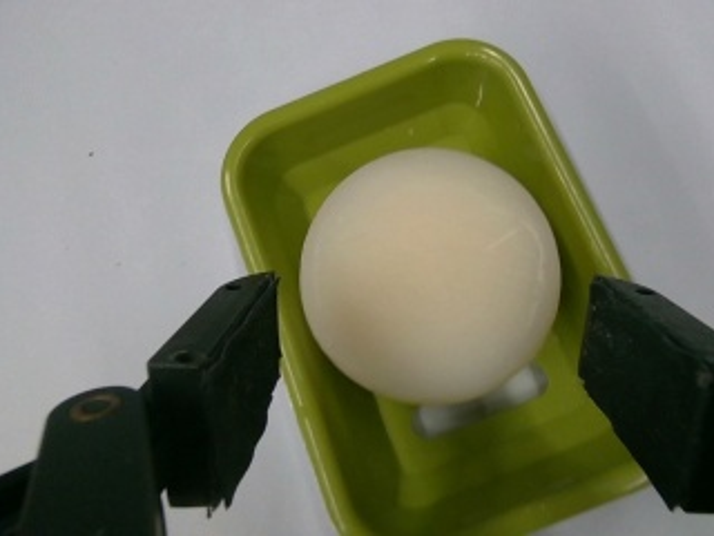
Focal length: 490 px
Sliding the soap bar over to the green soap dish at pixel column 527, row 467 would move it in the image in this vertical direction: down.
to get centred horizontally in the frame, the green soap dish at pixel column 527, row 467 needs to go left.
